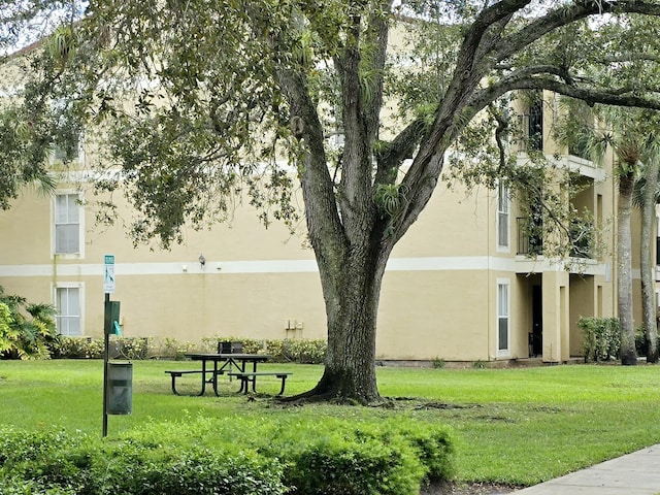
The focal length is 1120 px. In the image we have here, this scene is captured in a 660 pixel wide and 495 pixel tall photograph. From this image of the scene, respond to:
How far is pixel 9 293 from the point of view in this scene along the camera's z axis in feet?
117

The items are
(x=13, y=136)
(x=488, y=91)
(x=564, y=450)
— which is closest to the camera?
(x=564, y=450)

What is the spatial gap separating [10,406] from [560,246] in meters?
12.1

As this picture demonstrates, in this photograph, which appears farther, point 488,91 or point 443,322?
point 443,322

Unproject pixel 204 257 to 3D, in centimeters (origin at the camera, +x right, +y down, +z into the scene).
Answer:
(-374, 29, 3353)

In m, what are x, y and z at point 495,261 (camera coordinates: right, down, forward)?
(4.54, 0.38, 30.84)

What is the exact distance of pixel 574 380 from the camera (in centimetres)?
2630

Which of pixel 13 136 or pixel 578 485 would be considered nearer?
pixel 578 485

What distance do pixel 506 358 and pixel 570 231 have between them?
23.7 feet

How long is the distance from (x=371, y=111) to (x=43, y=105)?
5435 millimetres

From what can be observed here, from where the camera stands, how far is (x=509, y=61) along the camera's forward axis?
802 inches

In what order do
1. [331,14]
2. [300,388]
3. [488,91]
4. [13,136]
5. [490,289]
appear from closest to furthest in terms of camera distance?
[331,14]
[13,136]
[488,91]
[300,388]
[490,289]

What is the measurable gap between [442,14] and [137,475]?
12.3 metres

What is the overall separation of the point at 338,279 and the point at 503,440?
532cm

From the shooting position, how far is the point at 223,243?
110ft

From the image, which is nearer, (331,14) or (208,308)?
(331,14)

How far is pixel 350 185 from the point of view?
60.1 ft

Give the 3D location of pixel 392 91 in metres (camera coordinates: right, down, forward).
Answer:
(1.20, -2.99, 21.55)

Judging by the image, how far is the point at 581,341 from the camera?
1406 inches

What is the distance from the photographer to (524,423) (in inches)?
617

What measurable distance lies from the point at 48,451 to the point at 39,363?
23.0m

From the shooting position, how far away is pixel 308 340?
105 feet

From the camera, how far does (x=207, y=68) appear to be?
10.2m
